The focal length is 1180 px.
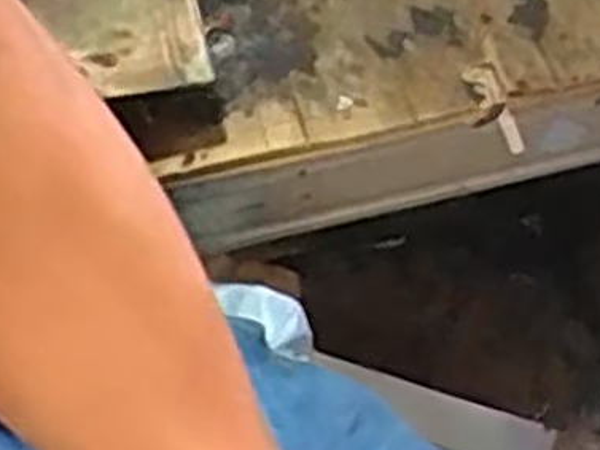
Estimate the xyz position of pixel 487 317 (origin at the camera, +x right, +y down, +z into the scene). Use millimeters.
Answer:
(236, 116, 1472)

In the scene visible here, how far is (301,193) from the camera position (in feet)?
2.081

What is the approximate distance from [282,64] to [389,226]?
2.918 ft

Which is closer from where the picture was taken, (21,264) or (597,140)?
(21,264)

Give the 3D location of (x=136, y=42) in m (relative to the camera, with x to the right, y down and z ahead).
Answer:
(-0.078, -0.087, 0.568)

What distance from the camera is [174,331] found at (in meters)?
0.347

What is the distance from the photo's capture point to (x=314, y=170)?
0.616 metres

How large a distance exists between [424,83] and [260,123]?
3.41 inches

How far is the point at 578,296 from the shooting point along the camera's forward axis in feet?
4.802

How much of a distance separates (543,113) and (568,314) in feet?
2.924

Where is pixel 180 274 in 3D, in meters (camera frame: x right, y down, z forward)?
(-0.035, 0.015, 0.352)

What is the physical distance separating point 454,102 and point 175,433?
0.300m

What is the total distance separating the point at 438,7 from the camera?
629mm

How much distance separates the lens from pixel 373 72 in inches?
23.88

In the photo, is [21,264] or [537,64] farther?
[537,64]

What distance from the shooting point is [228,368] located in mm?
360

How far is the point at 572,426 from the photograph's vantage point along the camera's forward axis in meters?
1.357

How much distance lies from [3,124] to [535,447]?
1.052 meters

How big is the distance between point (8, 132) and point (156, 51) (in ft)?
0.848

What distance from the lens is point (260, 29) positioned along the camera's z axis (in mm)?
634
